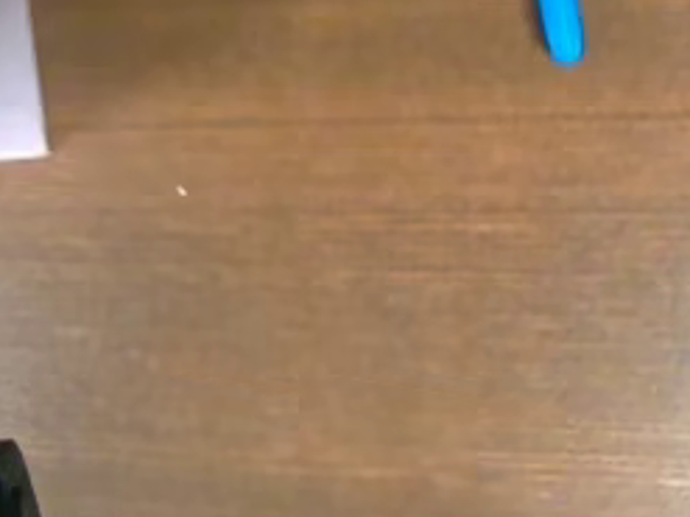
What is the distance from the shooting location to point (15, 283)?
1.003 ft

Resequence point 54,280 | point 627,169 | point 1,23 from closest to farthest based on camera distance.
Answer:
point 627,169 → point 1,23 → point 54,280

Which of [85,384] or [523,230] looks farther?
[85,384]

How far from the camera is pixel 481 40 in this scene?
257 millimetres

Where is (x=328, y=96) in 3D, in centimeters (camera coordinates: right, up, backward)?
(-0.4, 4.9, -27.1)

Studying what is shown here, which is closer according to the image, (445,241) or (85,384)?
(445,241)

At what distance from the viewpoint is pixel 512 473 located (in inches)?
10.90

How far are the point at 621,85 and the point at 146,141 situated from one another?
145 millimetres

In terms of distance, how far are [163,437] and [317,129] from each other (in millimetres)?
109

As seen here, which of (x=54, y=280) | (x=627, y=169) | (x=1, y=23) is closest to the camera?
(x=627, y=169)

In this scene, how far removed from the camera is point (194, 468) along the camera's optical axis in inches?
11.87

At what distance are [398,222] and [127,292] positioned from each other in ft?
0.292

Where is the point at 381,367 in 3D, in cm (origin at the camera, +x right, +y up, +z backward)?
(1.2, -3.3, -28.1)

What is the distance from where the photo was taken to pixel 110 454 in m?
0.308

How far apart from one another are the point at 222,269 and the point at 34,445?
0.283 feet

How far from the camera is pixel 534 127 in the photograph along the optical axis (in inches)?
10.14

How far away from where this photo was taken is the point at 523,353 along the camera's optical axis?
10.62 inches

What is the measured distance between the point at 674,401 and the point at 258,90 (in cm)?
15.4

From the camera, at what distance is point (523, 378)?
27.1 centimetres

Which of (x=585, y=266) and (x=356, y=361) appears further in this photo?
(x=356, y=361)

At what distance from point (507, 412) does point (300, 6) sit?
0.136 meters

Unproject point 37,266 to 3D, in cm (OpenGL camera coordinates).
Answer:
(-9.5, -0.2, -30.3)

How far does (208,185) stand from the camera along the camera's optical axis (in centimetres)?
28.5
